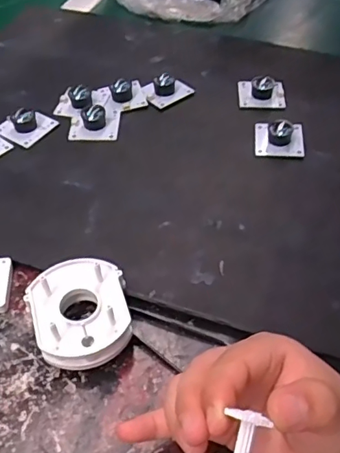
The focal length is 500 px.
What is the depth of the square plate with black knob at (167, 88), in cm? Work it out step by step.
Opposite edges: (148, 102), (183, 82)
True size: about 4.0 cm
Size in the image = sqrt((183 - 148)^2 + (102 - 82)^2) = 40 px
Depth = focal length * true size / size in the image = 500 * 4.0 / 40 = 50.0 cm
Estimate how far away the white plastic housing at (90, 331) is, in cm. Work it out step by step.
Opposite edges: (77, 258), (77, 370)
True size: about 7.2 cm
Size in the image = 370 - 258 = 112 px
Depth = focal length * true size / size in the image = 500 * 7.2 / 112 = 32.1 cm
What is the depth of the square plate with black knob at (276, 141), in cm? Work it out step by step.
Opposite edges: (254, 138), (303, 138)
True size: about 4.4 cm
Size in the image = 303 - 254 = 49 px
Depth = focal length * true size / size in the image = 500 * 4.4 / 49 = 44.9 cm
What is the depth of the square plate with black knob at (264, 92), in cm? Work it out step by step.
Opposite edges: (238, 92), (284, 92)
True size: about 4.6 cm
Size in the image = 284 - 238 = 46 px
Depth = focal length * true size / size in the image = 500 * 4.6 / 46 = 50.0 cm
